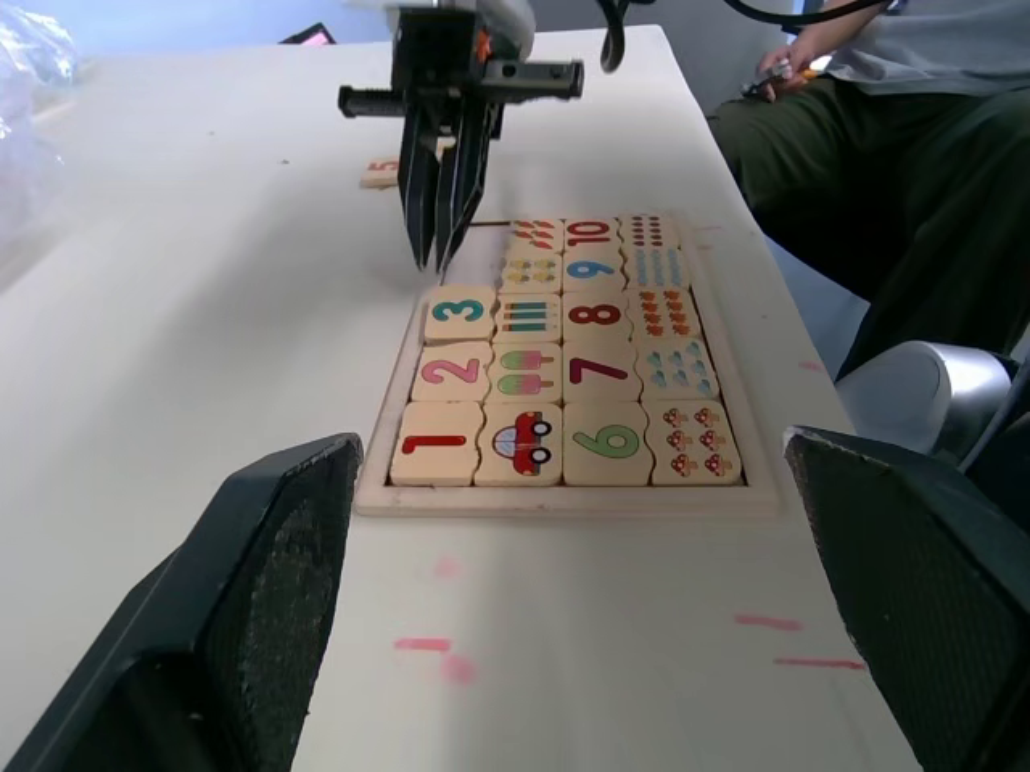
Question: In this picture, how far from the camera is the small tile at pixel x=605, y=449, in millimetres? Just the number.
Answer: 209

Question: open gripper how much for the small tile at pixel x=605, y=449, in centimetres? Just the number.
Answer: 2.7

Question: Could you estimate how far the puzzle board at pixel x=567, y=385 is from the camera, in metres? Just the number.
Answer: 0.235

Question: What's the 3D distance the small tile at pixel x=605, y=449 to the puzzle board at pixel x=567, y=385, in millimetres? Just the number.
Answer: 35

